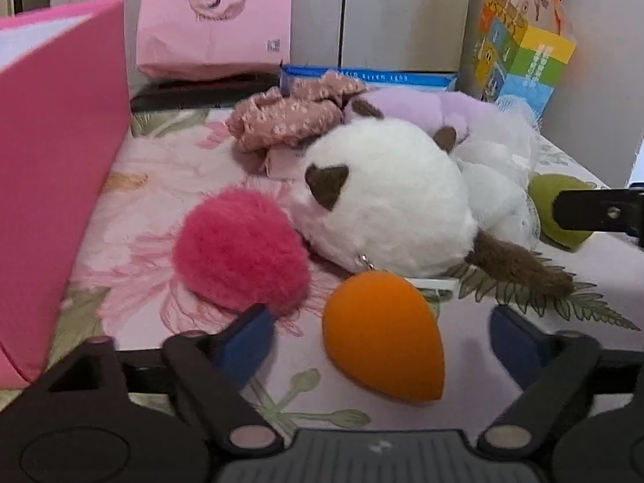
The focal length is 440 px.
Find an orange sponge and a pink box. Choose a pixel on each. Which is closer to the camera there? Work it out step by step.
Orange sponge: pixel (380, 327), depth: about 14.4 cm
Pink box: pixel (17, 108), depth: about 12.1 cm
Compare the depths: 12.1 < 14.4
Answer: pink box
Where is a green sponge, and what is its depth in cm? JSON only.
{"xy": [545, 188], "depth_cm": 24.1}
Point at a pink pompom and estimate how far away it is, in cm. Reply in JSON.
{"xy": [241, 253], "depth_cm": 16.4}
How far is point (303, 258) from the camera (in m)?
0.179
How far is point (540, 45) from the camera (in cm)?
68.9
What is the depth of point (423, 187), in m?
0.181
